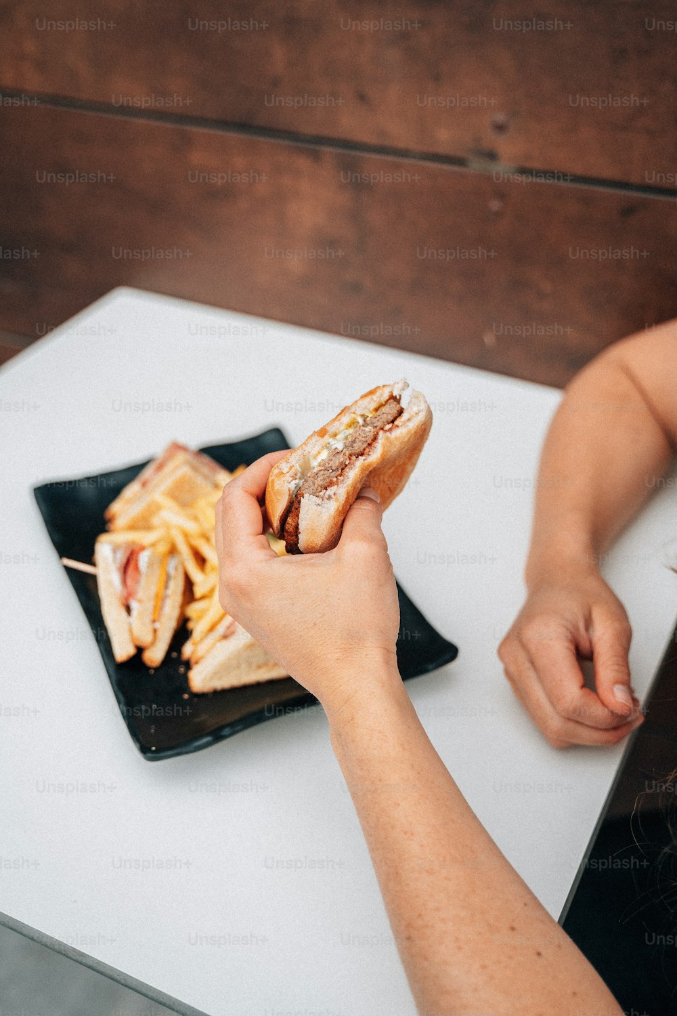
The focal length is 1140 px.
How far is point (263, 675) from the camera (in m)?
0.694
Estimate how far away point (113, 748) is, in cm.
66.7
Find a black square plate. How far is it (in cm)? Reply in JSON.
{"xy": [168, 684], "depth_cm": 69.1}
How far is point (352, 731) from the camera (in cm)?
53.1
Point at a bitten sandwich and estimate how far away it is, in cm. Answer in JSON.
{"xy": [345, 467], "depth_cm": 62.3}
